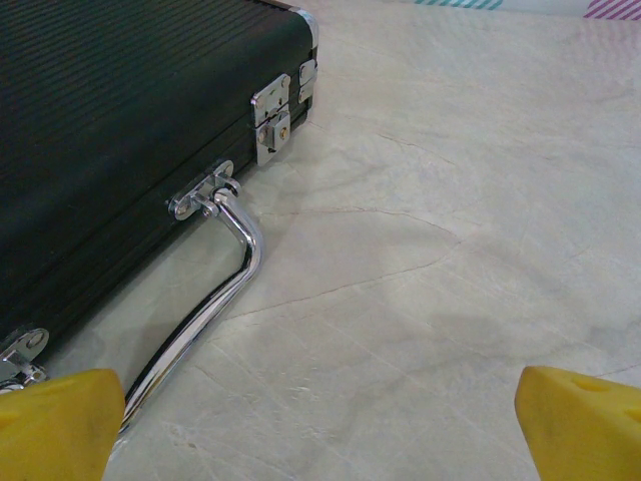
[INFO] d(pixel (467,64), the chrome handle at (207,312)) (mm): 277
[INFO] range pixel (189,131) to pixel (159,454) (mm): 112
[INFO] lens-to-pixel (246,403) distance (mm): 141
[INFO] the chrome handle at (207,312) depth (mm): 153
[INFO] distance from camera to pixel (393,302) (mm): 171
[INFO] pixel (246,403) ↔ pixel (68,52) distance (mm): 153
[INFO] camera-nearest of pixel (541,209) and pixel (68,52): pixel (68,52)
